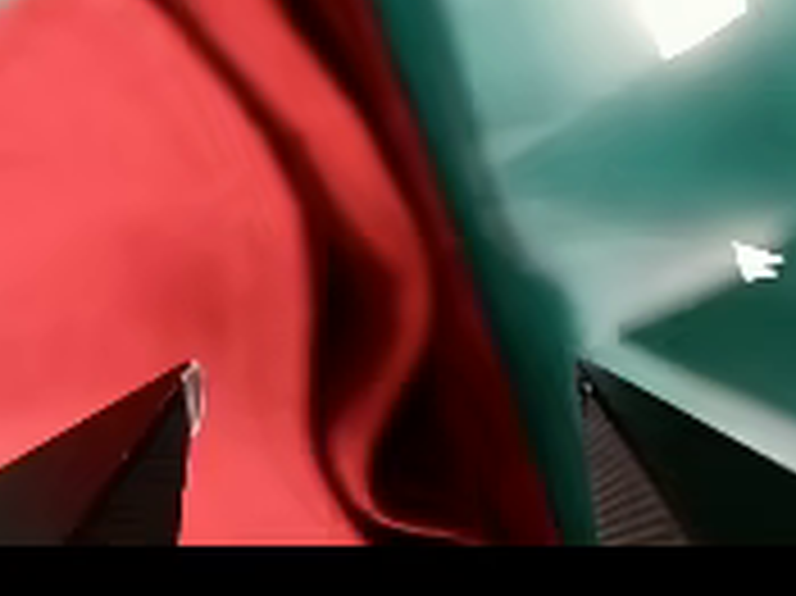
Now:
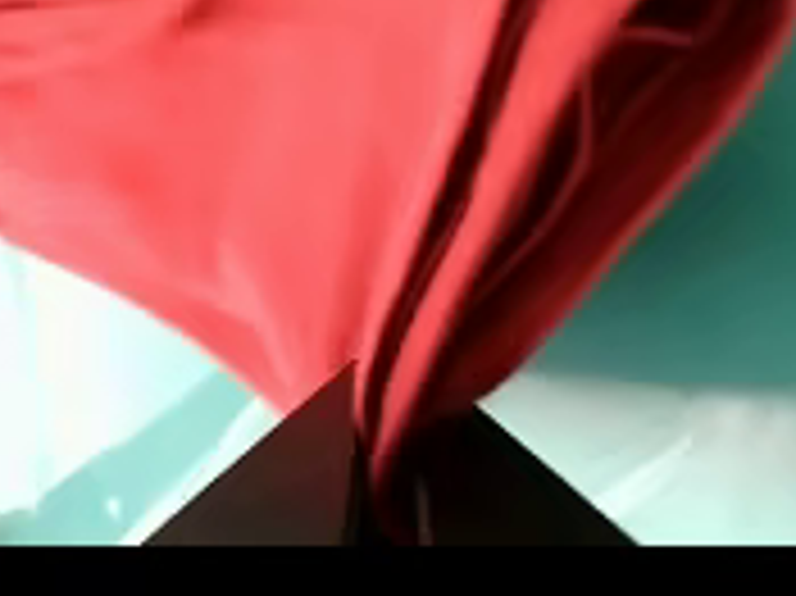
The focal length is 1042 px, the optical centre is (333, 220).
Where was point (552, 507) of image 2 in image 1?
on the gripper
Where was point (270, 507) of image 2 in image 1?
on the gripper
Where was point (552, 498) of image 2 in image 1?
on the gripper
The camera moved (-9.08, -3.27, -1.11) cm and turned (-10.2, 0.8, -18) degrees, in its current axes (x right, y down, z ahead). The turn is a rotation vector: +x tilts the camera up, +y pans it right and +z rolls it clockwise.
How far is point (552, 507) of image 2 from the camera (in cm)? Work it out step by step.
In image 1: it moves with the camera, so can't triangulate
Depth by eye ≈ 13.5 cm
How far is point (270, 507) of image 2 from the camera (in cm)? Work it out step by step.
In image 1: it moves with the camera, so can't triangulate
Depth by eye ≈ 13.6 cm
